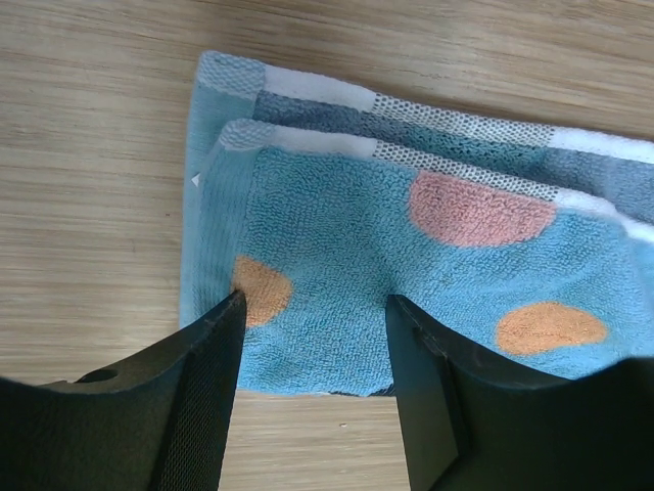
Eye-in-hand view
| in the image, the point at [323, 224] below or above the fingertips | above |
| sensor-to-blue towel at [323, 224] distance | 12 centimetres |
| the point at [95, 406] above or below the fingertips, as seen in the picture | below |
